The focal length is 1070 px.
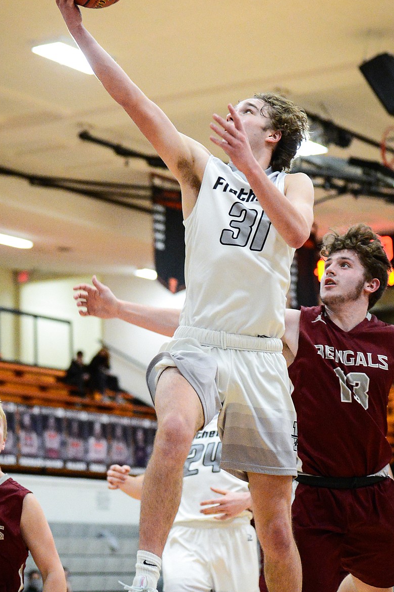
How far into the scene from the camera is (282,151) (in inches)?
159

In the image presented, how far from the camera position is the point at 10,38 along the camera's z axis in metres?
12.0

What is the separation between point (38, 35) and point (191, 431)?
9285mm

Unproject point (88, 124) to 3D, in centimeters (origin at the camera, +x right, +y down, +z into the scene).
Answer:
(-154, -241, 1520)

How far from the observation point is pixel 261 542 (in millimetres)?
3864

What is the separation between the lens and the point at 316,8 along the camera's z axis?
1142cm

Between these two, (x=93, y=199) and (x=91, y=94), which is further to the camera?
(x=93, y=199)

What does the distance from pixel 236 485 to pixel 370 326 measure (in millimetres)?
1457

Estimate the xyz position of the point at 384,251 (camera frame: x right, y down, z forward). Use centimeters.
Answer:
(86, -20, 495)

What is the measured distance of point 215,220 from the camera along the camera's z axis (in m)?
3.82

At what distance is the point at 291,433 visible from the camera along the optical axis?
3777mm

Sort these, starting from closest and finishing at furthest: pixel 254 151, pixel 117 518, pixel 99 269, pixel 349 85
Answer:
pixel 254 151 → pixel 349 85 → pixel 117 518 → pixel 99 269

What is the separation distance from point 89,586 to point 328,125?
715 cm

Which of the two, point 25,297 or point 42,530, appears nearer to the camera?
point 42,530

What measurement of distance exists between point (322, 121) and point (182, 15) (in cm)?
319

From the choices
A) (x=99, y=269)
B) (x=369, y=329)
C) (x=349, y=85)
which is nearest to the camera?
(x=369, y=329)

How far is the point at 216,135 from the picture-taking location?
3.61 metres

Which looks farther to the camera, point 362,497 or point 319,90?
point 319,90

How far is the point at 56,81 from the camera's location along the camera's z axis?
1342cm

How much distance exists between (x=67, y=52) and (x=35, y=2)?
1.34 meters

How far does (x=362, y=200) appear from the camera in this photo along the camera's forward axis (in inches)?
731

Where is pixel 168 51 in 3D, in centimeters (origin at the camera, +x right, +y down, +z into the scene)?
(-33, -282, 1249)

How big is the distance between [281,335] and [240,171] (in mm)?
631
